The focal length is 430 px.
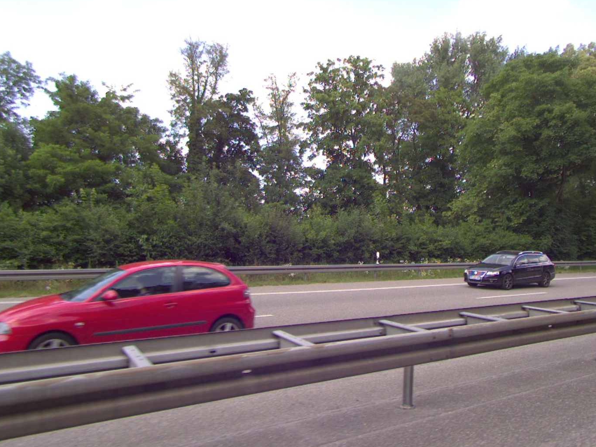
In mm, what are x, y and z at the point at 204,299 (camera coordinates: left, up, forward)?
(1461, -1138, 6689)

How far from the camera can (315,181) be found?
43.5 m

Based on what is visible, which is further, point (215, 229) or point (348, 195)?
point (348, 195)

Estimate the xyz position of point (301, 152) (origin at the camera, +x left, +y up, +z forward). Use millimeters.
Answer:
(-407, 8060, 51208)

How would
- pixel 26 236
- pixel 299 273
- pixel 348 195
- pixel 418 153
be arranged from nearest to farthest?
1. pixel 299 273
2. pixel 26 236
3. pixel 348 195
4. pixel 418 153

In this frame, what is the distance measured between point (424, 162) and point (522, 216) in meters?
26.7

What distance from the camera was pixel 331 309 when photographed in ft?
36.7

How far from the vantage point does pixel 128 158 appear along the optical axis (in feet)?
109

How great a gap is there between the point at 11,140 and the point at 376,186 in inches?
1228

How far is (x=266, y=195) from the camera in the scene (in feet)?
134

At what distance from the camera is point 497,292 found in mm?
15289

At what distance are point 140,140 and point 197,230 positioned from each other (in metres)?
17.8

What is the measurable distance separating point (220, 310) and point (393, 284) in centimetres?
1188

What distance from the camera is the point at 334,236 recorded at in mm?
21874

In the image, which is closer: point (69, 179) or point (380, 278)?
point (380, 278)

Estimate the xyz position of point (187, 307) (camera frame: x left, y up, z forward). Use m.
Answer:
(1.70, -1.25, 6.56)

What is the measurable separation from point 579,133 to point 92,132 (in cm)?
3263

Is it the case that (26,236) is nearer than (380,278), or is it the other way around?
(26,236)

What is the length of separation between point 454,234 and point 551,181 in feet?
37.0

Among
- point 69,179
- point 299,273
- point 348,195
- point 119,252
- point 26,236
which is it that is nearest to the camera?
point 299,273

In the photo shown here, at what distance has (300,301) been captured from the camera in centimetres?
758

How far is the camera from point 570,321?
5486 mm

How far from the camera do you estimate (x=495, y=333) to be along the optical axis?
4.64 m
